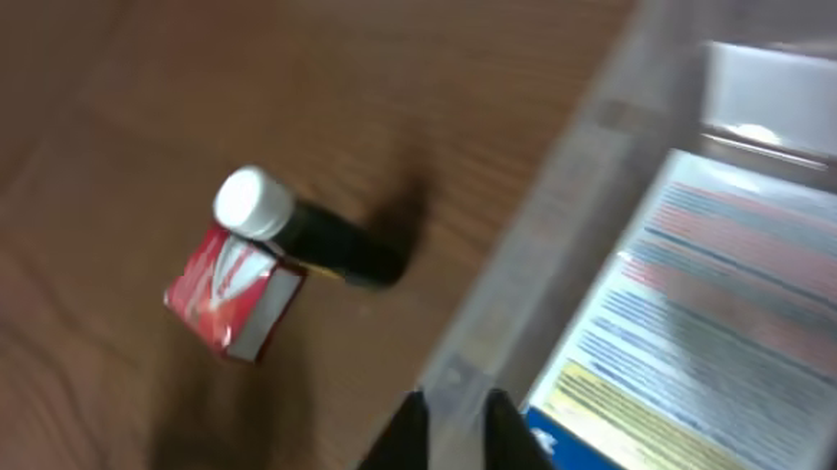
If the image were rotated 180 degrees, which side would the red box at (232,293) be on, right or left? Right.
If something struck the red box at (232,293) on its left as seen in the photo, would the red box at (232,293) move toward the edge or the middle of the frame? The middle.
If the arm jogs its gripper a bit to the right in the camera image, does that move it away from or toward the bottle at (308,236)? Away from.
